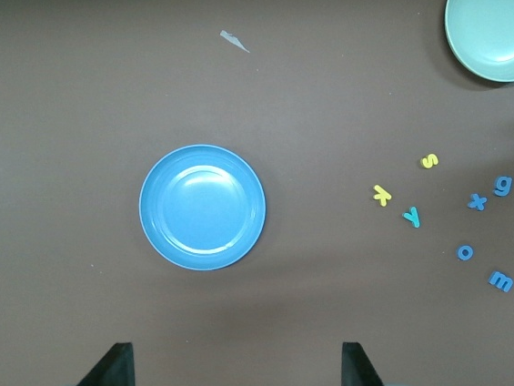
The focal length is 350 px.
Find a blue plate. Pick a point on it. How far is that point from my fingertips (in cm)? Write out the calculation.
Where the fingertips would meet: pixel (239, 350), depth ≈ 16.4 cm
Blue plate: pixel (202, 206), depth ≈ 56.7 cm
Forward = object depth - fingertip depth = 56.7 - 16.4 = 40.3 cm
Right of the fingertips ≈ -8.4 cm
Down from the fingertips ≈ -7.9 cm
Total distance = √(forward² + right² + down²) = √(40.3² + (-8.4)² + (-7.9)²) = 41.9 cm
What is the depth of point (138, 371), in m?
0.596
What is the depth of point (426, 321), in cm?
59.8
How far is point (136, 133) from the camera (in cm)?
56.2
